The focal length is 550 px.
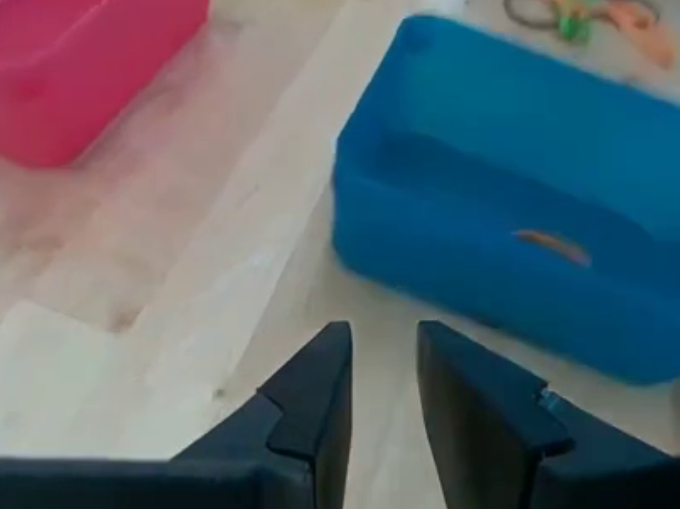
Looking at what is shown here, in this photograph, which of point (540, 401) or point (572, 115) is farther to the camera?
point (572, 115)

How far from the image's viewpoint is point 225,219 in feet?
0.863

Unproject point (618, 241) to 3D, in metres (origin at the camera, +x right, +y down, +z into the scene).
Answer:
(0.151, -0.007, 0.297)

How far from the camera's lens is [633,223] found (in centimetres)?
30.6

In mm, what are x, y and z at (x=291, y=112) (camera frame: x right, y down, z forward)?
(-28, -82, 314)

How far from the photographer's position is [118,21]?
0.816ft

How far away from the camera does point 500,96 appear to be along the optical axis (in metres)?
0.292

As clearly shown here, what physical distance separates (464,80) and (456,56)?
0.046ft

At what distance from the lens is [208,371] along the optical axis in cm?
21.9

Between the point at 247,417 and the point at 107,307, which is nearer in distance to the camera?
the point at 247,417

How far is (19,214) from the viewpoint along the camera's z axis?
0.245 metres

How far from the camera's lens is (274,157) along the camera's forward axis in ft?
0.958

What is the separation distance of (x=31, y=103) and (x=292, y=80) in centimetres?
15.2

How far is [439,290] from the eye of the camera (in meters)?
0.242

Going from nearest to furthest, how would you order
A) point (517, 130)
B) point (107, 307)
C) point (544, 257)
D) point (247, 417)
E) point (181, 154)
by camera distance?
point (247, 417), point (544, 257), point (107, 307), point (181, 154), point (517, 130)

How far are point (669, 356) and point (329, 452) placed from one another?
20.2 cm

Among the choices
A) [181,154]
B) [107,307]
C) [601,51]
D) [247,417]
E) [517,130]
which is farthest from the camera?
[601,51]

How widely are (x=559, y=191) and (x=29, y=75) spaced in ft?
0.880

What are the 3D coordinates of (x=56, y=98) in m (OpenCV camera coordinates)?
(-0.121, -0.067, 0.231)

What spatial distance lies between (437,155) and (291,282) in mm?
121

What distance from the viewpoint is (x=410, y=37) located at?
27.5 centimetres

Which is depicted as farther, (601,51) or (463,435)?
(601,51)

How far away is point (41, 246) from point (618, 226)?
0.293m
